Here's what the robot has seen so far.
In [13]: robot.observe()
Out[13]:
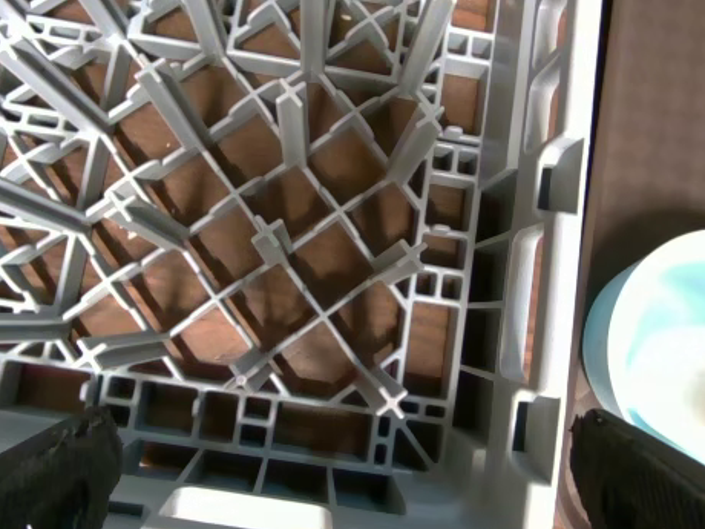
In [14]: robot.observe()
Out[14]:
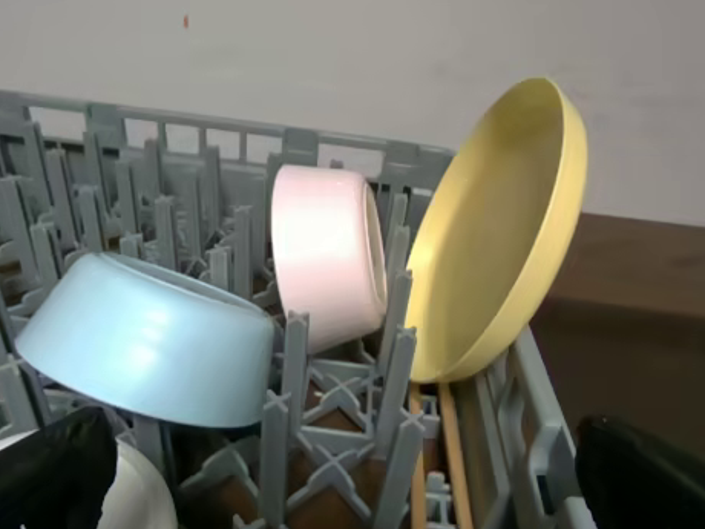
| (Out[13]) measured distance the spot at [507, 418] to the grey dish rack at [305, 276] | 4.8 in |
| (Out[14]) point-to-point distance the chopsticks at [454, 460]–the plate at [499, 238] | 5.3 in |
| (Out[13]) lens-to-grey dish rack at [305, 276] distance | 10.4 in |
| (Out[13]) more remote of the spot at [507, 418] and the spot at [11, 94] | the spot at [11, 94] |
